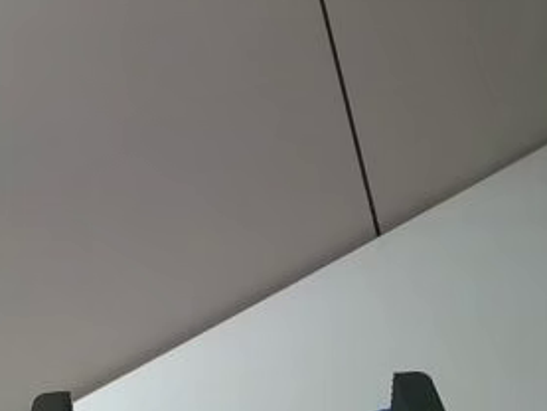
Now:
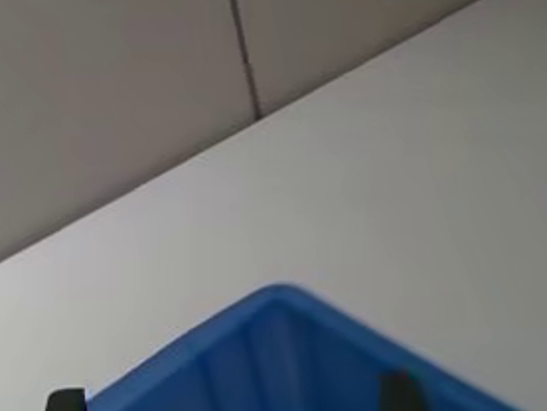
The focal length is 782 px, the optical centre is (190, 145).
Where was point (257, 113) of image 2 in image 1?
[376, 229]
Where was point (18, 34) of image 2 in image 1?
[153, 161]
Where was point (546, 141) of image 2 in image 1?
out of view
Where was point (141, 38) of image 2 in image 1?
[263, 161]
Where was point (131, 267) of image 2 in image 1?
[253, 381]
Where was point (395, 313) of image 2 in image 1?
out of view
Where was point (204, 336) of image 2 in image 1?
out of view
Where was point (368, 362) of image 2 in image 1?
out of view
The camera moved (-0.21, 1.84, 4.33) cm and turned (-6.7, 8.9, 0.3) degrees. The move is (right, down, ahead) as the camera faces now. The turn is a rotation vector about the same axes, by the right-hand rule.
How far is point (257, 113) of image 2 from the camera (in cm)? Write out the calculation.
In image 1: (376, 229)
Lens distortion: small
Without the rotation = (376, 229) rotated by (6.7, -8.9, -0.3) degrees = (251, 136)
Disparity in y = 136 - 113 = 23 px
Pixels from centre = 136 - 145 = -9 px
Depth = (focal length * move down - pixels from centre * move ahead) / disparity = (782 * 1.84 - (-9) * 4.33) / 23 = (1438.88 - (-38.97)) / 23 = 1477.85 / 23 = 64.3 cm
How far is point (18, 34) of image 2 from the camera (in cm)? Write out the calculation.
In image 1: (153, 161)
Lens distortion: small
Without the rotation = (153, 161) rotated by (6.7, -8.9, -0.3) degrees = (29, 69)
Disparity in y = 69 - 34 = 35 px
Pixels from centre = 69 - 145 = -76 px
Depth = (focal length * move down - pixels from centre * move ahead) / disparity = (782 * 1.84 - (-76) * 4.33) / 35 = (1438.88 - (-329.08)) / 35 = 1767.96 / 35 = 50.5 cm
